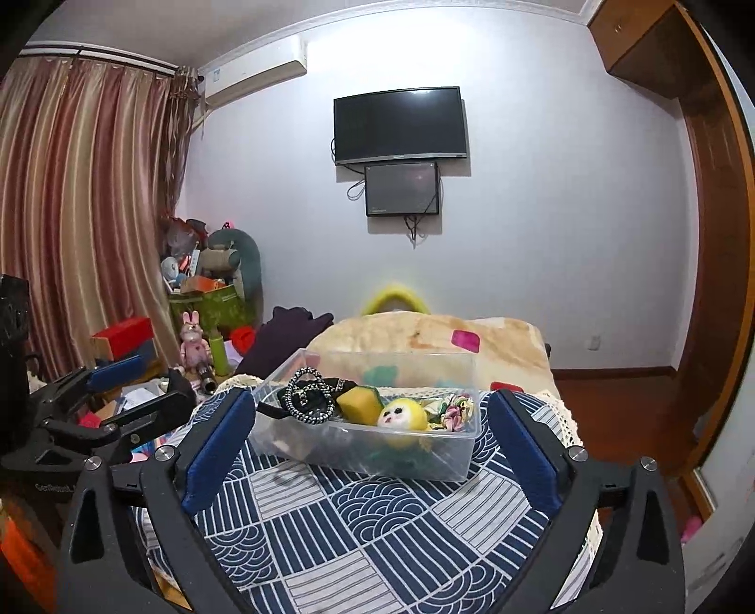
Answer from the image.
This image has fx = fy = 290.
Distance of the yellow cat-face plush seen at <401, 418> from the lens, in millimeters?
It's 215 mm away.
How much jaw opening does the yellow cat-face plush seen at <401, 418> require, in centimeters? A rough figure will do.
About 4 cm, judging by the image.
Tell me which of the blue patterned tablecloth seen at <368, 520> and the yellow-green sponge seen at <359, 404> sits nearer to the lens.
Pretty sure it's the blue patterned tablecloth.
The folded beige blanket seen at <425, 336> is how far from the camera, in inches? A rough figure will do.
Its depth is about 27 in.
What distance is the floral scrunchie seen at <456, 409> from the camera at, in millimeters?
Somewhere near 212 mm.
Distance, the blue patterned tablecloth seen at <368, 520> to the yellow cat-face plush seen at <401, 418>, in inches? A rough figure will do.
3 in or so.
